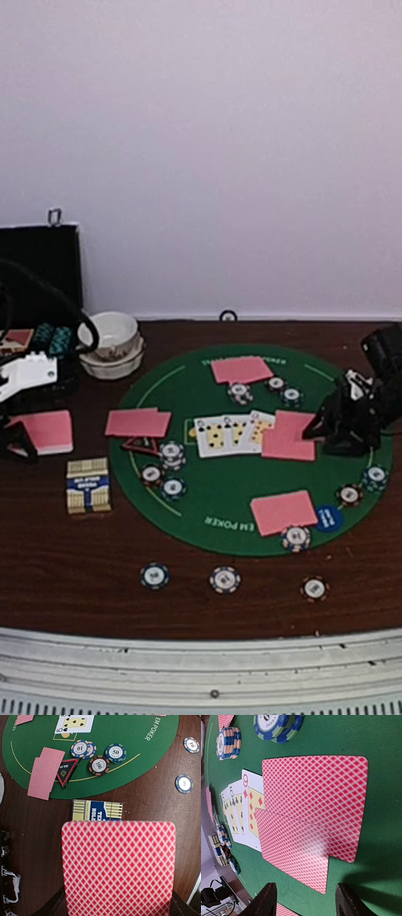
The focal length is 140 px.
Distance of the yellow-and-blue card box at <97, 811> from the lens in mm? Just the number.
250
Does the red-triangle button at <65, 771> fall at a range of less than 200 millimetres from the camera? Yes or no?
No.
The point at <192, 801> is how far from the camera in mm? Just the number.
240
Find the distance between the point at <130, 730> and the yellow-and-blue card box at <97, 811>. Give it in mm. Just the number.
185
Based on this photo, what's the distance between the point at <145, 890> and the point at <52, 861> in mm? Just the number.
262
